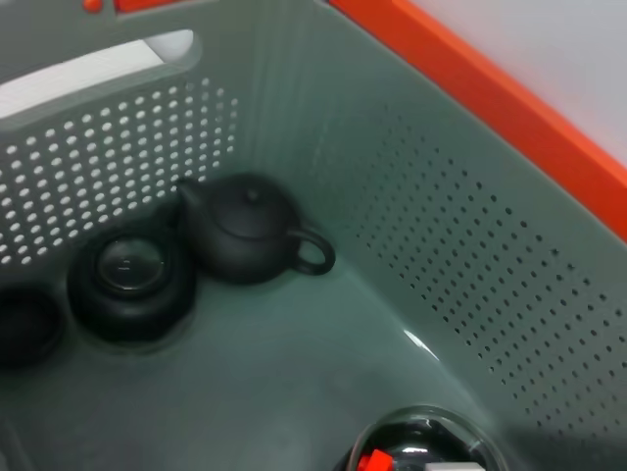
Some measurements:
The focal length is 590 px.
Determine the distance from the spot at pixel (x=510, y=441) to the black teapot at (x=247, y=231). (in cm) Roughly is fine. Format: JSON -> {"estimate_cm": 21}
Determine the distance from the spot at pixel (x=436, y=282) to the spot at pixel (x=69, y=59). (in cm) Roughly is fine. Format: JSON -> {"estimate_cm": 24}
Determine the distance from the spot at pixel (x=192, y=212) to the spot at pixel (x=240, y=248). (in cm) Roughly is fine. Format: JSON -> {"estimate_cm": 4}
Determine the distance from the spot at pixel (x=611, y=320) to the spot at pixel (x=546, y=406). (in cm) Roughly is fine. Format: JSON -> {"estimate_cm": 8}
